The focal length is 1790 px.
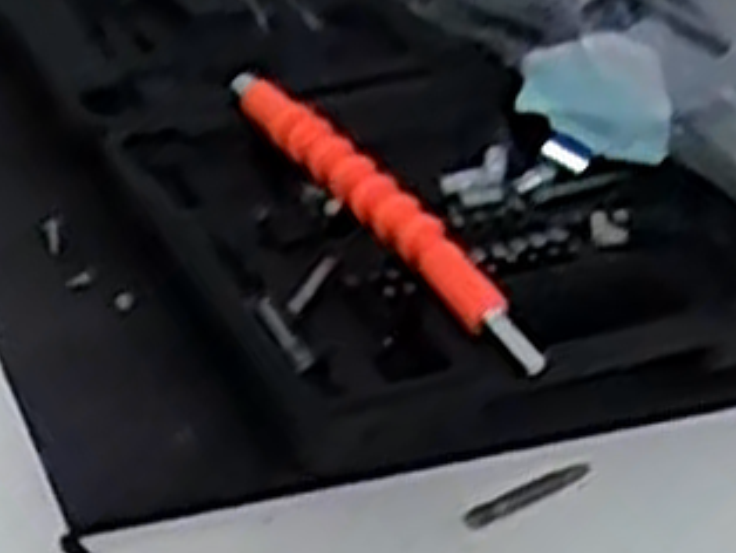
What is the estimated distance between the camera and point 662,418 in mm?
589

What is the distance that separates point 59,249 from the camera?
1.996 feet

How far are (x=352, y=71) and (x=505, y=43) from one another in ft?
0.251

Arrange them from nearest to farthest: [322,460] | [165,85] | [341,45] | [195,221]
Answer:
[322,460] < [195,221] < [165,85] < [341,45]

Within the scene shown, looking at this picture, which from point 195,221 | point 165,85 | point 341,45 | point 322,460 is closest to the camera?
point 322,460

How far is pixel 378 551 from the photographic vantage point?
517mm

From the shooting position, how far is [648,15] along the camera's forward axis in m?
0.672

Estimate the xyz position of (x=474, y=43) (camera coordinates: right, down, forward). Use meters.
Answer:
(0.040, -0.087, 0.683)

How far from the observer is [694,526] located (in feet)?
1.865

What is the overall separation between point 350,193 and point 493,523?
128 mm

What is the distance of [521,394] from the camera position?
545mm

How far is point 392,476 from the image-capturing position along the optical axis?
1.734 ft

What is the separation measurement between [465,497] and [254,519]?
63 mm

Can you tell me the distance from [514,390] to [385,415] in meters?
0.045

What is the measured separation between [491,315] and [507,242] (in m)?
0.054

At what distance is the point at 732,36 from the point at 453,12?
0.104 meters

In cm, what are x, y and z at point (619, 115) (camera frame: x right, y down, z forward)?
(9.1, -5.8, 66.2)

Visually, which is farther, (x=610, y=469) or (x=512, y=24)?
(x=512, y=24)

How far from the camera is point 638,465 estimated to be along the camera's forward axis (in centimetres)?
57.0

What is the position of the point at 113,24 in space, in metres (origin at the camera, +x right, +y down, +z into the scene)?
(-0.101, -0.100, 0.713)

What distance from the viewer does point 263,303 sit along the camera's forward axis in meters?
0.552

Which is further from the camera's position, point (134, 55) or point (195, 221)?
point (134, 55)
